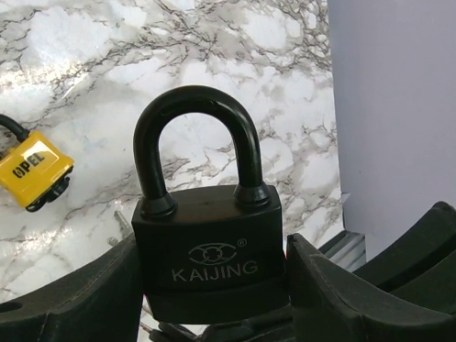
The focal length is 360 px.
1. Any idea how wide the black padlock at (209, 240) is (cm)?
It's about 5.1 cm across.
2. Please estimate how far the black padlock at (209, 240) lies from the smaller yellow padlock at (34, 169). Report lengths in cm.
19.0 cm or so.
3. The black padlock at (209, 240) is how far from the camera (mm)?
The depth is 122 mm.
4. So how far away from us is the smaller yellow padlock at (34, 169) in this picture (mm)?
Its depth is about 252 mm.
